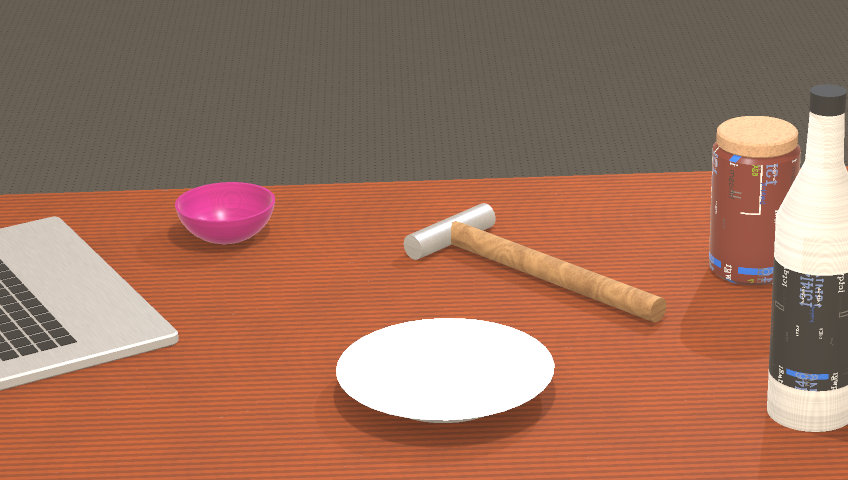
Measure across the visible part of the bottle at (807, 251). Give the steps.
Actual size: about 26.2 cm
Opposite edges: (807, 136), (807, 431)
Apparent size = 431 - 136 = 295 px
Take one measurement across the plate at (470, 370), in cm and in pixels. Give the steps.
Actual size: about 19.5 cm
Opposite edges: (336, 370), (553, 370)
Apparent size = 553 - 336 = 217 px
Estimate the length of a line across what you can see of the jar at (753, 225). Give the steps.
Actual size: about 16.7 cm
Opposite edges: (752, 285), (757, 116)
Apparent size = sqrt((757 - 752)^2 + (285 - 116)^2) = 169 px
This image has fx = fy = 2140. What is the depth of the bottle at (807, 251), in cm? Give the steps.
Depth = focal length * actual size / apparent size = 2140 * 26.2 / 295 = 190.1 cm
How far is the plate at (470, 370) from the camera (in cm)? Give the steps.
Depth = focal length * actual size / apparent size = 2140 * 19.5 / 217 = 192.3 cm
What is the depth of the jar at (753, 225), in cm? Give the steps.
Depth = focal length * actual size / apparent size = 2140 * 16.7 / 169 = 211.5 cm
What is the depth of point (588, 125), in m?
4.562
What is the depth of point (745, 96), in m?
4.697
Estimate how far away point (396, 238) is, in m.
2.251
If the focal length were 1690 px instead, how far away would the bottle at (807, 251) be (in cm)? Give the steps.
Depth = focal length * actual size / apparent size = 1690 * 26.2 / 295 = 150.1 cm
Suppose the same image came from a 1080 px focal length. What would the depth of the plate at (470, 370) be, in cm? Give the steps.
Depth = focal length * actual size / apparent size = 1080 * 19.5 / 217 = 97.1 cm
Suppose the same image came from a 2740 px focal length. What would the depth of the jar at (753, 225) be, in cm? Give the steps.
Depth = focal length * actual size / apparent size = 2740 * 16.7 / 169 = 270.8 cm
